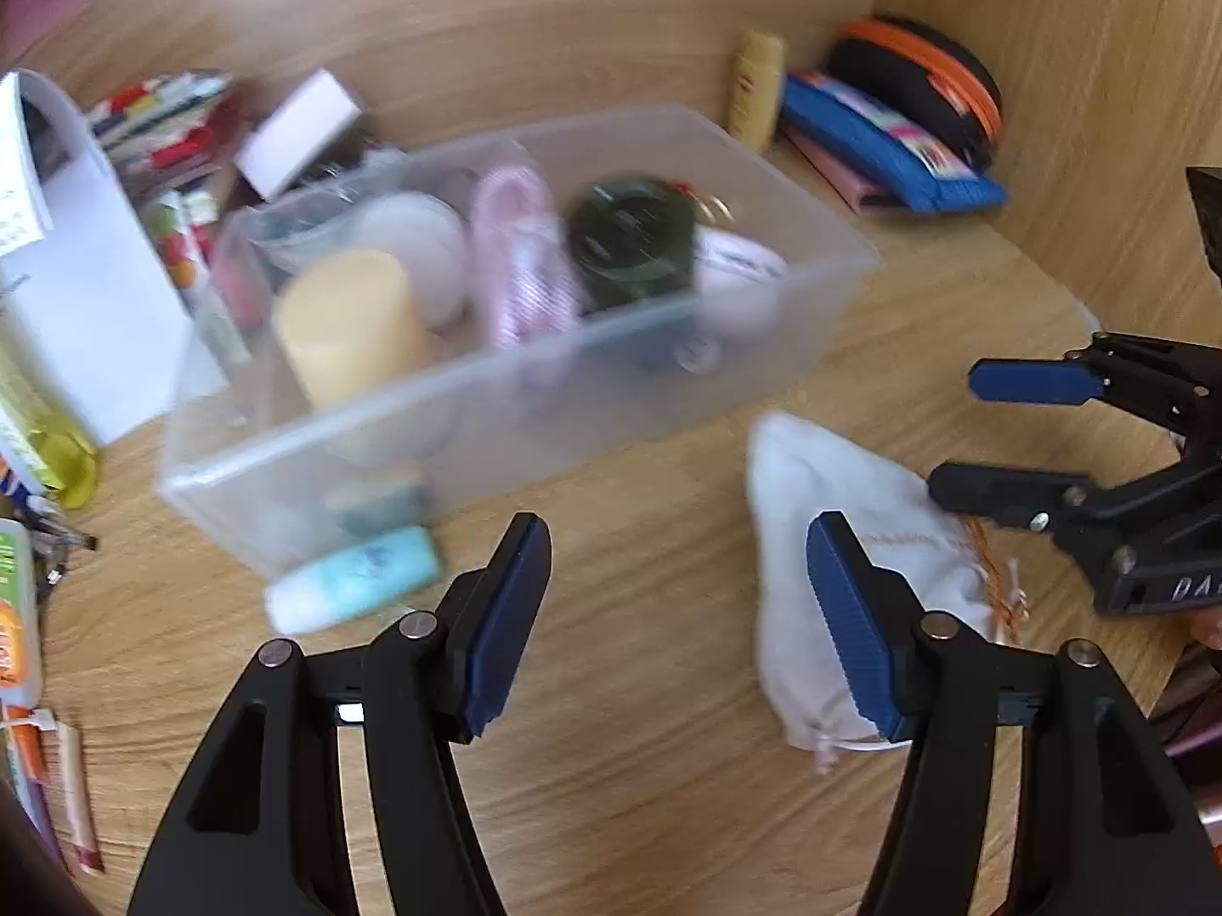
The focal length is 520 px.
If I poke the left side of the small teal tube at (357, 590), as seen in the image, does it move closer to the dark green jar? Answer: Yes.
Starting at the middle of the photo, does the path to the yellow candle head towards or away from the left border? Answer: Towards.
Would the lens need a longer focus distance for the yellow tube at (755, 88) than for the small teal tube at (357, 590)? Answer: Yes.
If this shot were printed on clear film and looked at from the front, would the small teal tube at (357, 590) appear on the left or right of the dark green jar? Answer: Left.
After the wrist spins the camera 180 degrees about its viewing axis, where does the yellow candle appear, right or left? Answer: Right.
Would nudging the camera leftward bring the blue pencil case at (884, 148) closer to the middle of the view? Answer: No.
